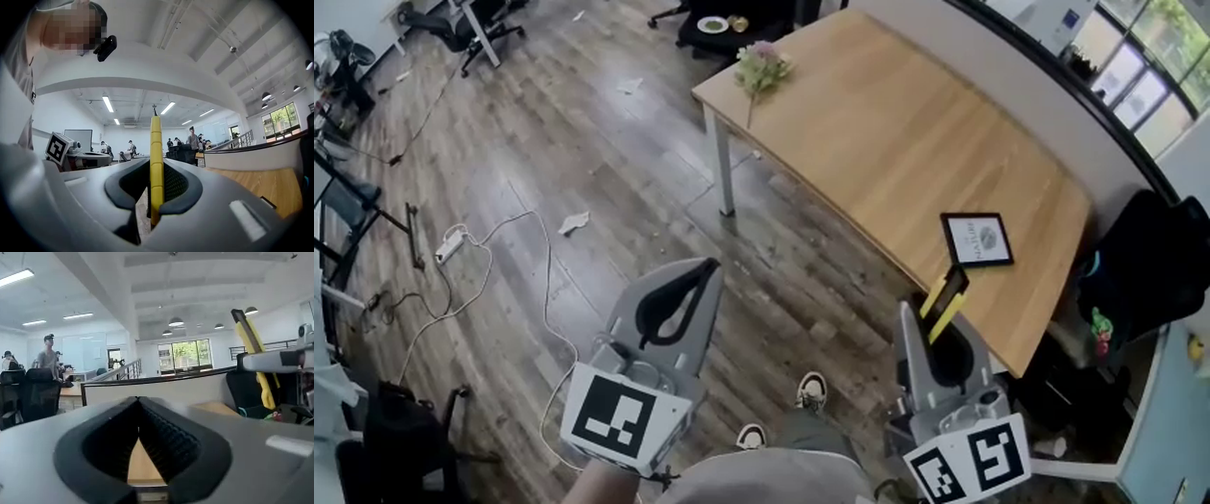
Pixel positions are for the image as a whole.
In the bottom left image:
Q1. How much more depth does pixel (199, 323) have than the knife seen at (248, 335) in feet?
A1. 21.2 ft

Q2. Compute the depth of pixel (40, 295) in camera coordinates. I need it in feet.
A2. 11.9 ft

Q3. Okay, how far behind pixel (194, 390) does pixel (134, 305) sit in feet?
A3. 14.0 ft

